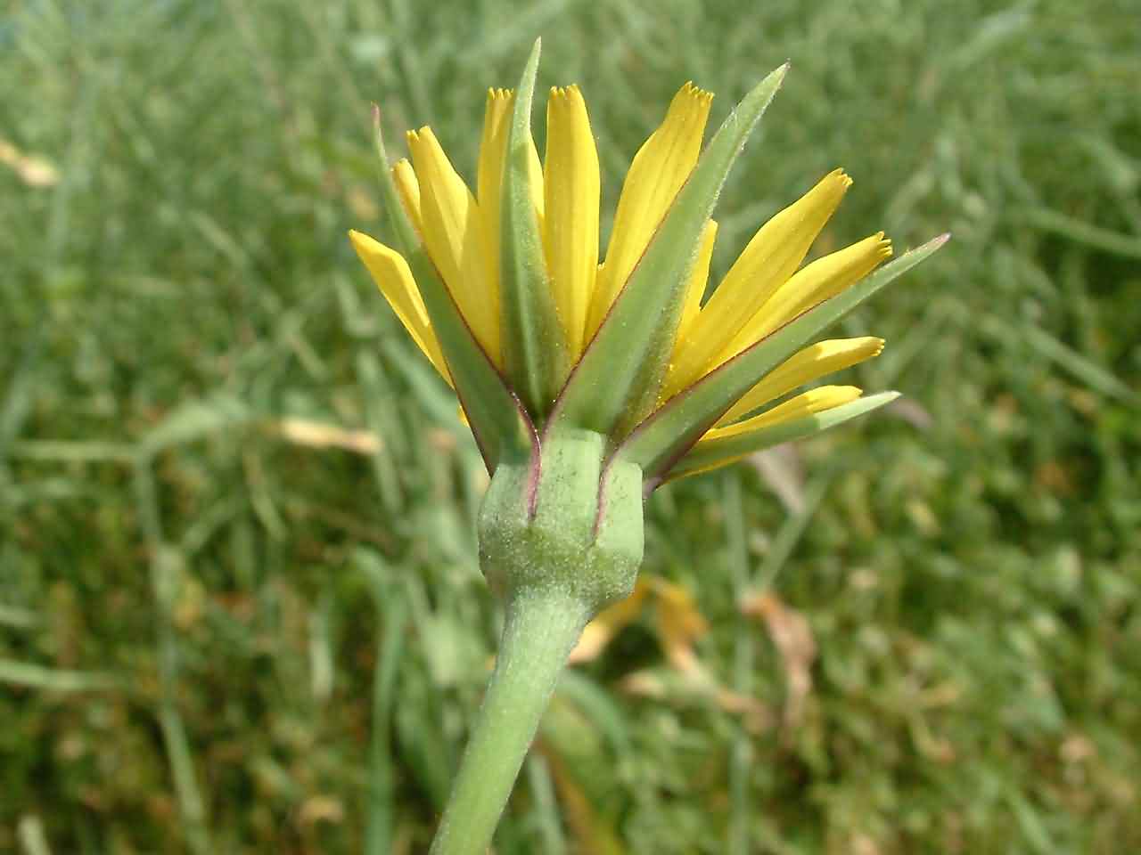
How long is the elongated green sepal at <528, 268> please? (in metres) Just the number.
0.027
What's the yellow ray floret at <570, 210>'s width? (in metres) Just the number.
0.004
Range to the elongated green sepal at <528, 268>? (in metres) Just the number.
0.129
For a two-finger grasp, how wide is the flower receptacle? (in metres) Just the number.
0.012
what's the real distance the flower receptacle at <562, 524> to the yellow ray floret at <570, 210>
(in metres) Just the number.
0.023
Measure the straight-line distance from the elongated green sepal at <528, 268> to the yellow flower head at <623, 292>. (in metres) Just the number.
0.007
